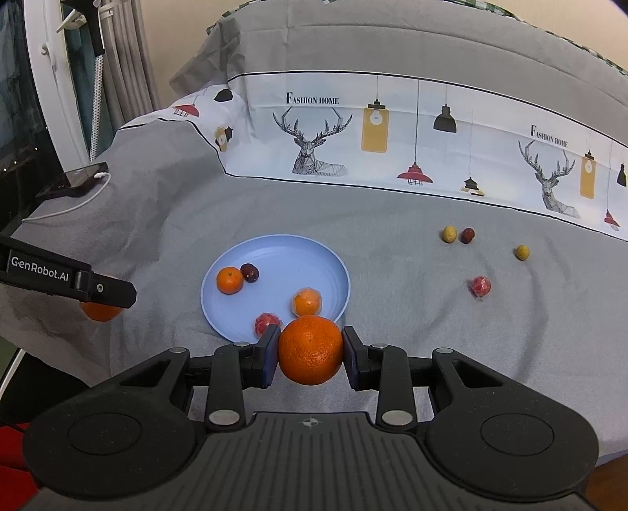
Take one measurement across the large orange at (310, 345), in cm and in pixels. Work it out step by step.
Physical size ≈ 3.2 cm
Opposite edges: (310, 315), (310, 385)
Size in the image = 385 − 315 = 70 px
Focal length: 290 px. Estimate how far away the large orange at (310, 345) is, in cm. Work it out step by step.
Depth = focal length × physical size ÷ size in the image = 290 × 3.2 ÷ 70 = 13.3 cm
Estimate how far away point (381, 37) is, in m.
0.52
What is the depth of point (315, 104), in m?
0.64
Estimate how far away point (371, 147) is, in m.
0.64
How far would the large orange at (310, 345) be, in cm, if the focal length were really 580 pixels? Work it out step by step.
Depth = focal length × physical size ÷ size in the image = 580 × 3.2 ÷ 70 = 26.5 cm
